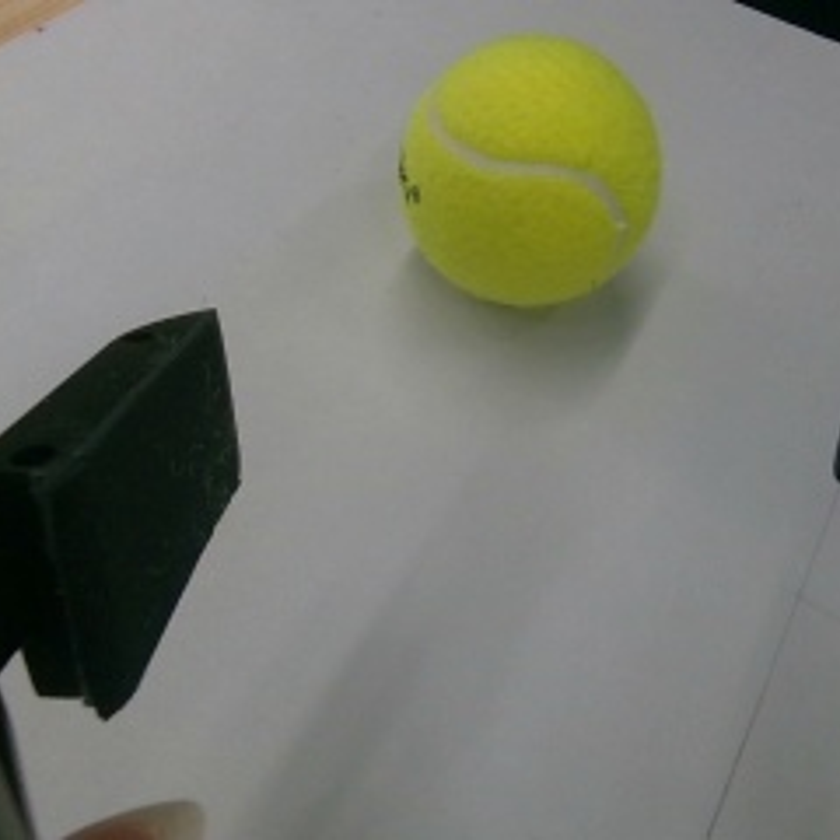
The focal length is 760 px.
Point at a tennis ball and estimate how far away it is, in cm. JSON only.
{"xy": [530, 169], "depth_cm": 16.6}
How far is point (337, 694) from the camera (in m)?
0.151
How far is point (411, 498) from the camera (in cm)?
17.7
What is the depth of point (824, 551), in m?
0.183
